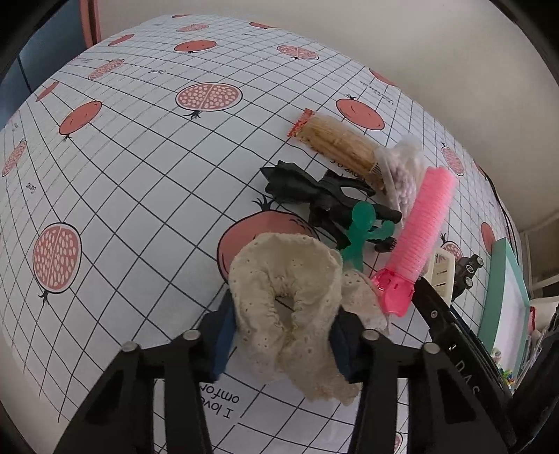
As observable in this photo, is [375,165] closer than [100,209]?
No

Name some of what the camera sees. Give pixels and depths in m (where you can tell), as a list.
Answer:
- black toy [314,196]: 0.135 m
- pomegranate-print tablecloth [140,175]: 0.139 m
- toothpick packet [339,143]: 0.162 m
- cream lace scrunchie [287,279]

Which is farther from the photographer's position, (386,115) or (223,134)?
(386,115)

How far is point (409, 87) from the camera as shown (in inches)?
13.08

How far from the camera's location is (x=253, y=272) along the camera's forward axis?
0.118 m

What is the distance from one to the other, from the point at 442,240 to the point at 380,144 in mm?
130

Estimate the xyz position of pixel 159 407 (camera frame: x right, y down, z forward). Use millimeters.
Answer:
(-78, 110, 92)

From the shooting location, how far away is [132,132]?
0.492ft

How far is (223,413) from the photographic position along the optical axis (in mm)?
102

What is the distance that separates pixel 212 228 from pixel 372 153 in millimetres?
143

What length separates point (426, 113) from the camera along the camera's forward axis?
11.54 inches

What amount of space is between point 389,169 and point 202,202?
136 mm

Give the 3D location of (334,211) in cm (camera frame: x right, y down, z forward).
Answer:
(3.6, -1.9, 13.4)

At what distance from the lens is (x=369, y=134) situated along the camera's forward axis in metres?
0.211

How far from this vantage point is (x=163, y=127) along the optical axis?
6.21 inches

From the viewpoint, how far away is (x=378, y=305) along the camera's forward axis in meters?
0.110

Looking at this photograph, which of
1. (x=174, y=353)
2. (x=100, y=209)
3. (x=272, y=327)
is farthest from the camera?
(x=100, y=209)

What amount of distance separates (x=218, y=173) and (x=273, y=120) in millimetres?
82
